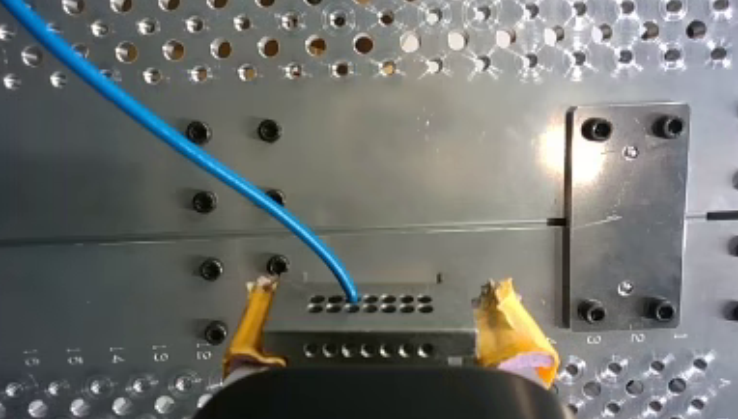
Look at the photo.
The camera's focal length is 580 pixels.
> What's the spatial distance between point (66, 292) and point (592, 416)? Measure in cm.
25.0 centimeters
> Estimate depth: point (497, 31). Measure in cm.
24.7 centimeters
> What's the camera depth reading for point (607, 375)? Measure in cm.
27.1 centimeters
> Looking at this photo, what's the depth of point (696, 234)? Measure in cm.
26.0 centimeters
